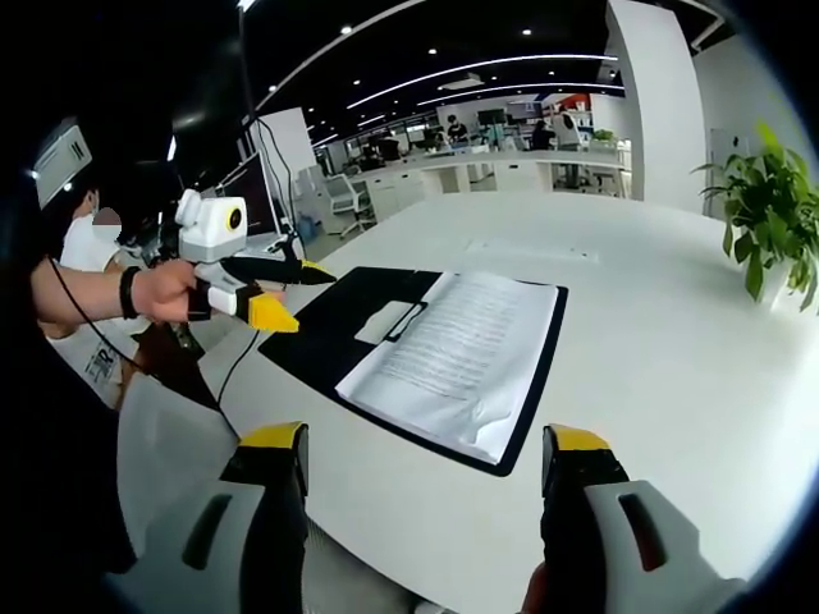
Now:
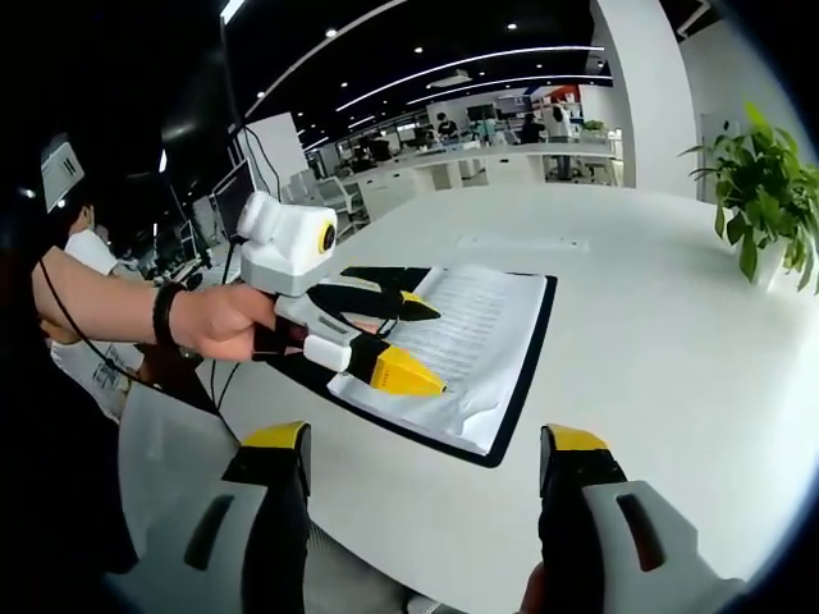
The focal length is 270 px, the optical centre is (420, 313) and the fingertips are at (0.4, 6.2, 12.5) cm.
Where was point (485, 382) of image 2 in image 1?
[498, 391]
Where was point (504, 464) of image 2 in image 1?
[514, 473]
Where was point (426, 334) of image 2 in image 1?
[438, 339]
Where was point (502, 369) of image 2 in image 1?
[514, 377]
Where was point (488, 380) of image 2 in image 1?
[500, 388]
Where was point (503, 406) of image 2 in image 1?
[515, 414]
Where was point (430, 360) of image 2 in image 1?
[441, 366]
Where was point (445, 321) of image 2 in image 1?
[457, 327]
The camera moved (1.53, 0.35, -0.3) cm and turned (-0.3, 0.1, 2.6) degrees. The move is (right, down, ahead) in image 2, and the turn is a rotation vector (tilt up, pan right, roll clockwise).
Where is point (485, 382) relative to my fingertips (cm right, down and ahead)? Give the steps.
In image 1: (498, 391)
Lens distortion: too large to triangulate
Depth by eye ~ 26.7 cm
Right of the camera ~ 6.8 cm
Down from the camera ~ 7.2 cm
From the fingertips = (right, down, depth) - fingertips = (6.8, 7.2, 26.7) - (0.4, 6.2, 12.5) = (6.4, 1.0, 14.2) cm
Between the fingers? no
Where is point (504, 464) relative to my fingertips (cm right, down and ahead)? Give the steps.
In image 1: (514, 473)
Lens distortion: too large to triangulate
Depth by eye ~ 20.3 cm
Right of the camera ~ 7.5 cm
Down from the camera ~ 13.4 cm
From the fingertips = (right, down, depth) - fingertips = (7.5, 13.4, 20.3) - (0.4, 6.2, 12.5) = (7.1, 7.2, 7.8) cm
Between the fingers? no
